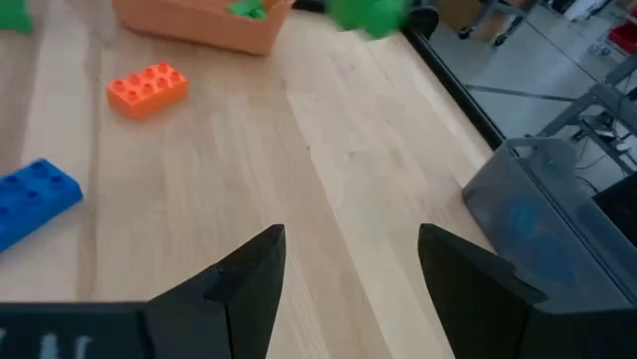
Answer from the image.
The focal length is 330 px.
Operator: With 7 centimetres more along my pointing direction, would I still be short of the blue block at 41,190?
Robot: yes
Operator: Along the approach direction, how far must the gripper still advance to reach the orange block at 140,94? A rough figure will do. Say it as you would aloud.
Robot: twenty centimetres
Operator: To point the jaws dead-on at the orange block at 140,94, how much should they move horizontally and vertically in the gripper's frame? A rough figure will do. Say it as you would aloud.
Robot: left seventeen centimetres; up three centimetres
